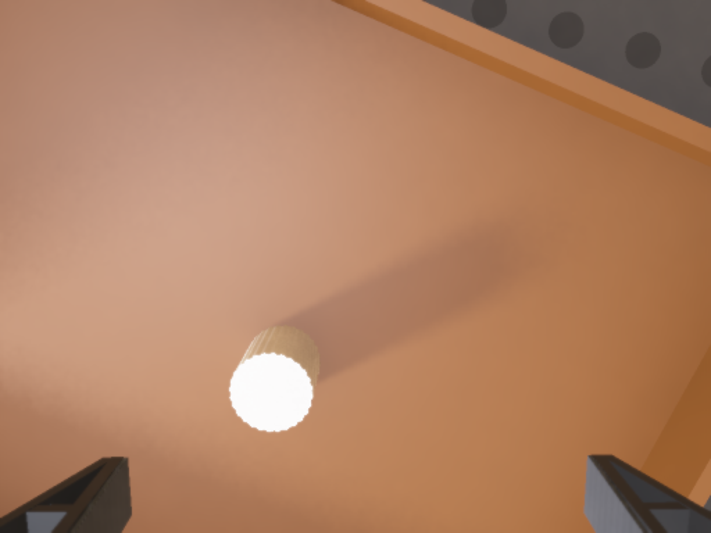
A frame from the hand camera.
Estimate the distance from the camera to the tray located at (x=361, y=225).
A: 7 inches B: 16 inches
A
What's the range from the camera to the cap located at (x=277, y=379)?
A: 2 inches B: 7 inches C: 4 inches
B
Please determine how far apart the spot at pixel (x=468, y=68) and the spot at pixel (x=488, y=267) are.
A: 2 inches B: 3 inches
A
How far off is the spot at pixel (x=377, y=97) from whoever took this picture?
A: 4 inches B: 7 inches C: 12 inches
B
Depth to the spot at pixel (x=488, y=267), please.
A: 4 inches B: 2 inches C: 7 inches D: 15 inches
C
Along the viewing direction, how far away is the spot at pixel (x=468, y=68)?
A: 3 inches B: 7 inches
B
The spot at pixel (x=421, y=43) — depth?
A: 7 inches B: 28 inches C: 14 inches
A
